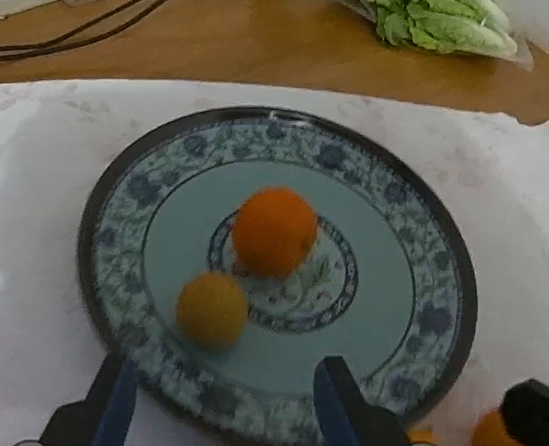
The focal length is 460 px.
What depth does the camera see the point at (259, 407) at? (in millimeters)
153
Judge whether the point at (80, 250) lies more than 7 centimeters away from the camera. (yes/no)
yes
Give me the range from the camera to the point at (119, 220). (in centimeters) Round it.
19
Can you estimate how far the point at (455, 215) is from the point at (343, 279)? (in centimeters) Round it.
10
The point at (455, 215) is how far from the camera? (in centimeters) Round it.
25
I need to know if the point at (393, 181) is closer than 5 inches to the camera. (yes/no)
no
